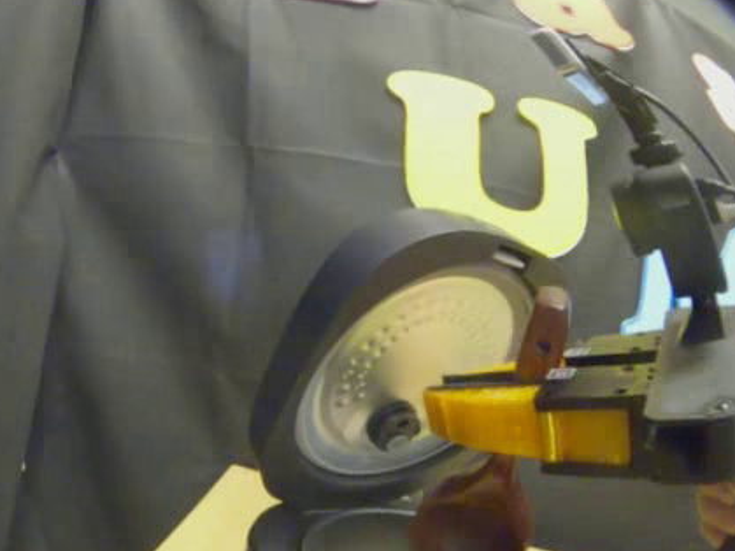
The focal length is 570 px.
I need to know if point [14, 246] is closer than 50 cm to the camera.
No

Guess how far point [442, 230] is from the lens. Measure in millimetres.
366 mm

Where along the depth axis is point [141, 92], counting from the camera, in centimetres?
90.5 cm

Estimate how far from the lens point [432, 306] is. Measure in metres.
0.418 m

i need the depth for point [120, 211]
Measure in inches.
34.9 in

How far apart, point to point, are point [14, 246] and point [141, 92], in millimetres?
392 mm

